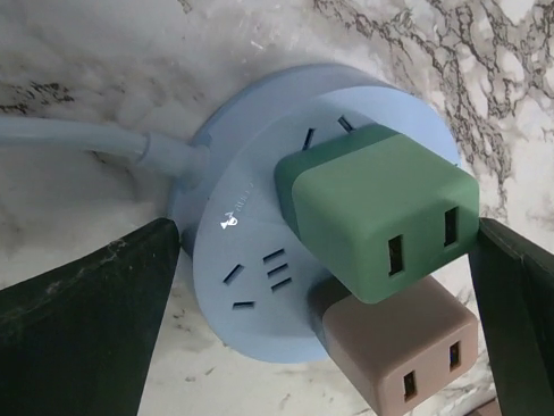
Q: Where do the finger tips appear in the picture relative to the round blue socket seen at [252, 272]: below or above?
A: above
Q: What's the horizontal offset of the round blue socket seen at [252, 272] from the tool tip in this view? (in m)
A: left by 0.023 meters
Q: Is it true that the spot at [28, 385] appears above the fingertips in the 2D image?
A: no
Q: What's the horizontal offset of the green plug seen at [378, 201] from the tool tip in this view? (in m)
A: right by 0.015 meters
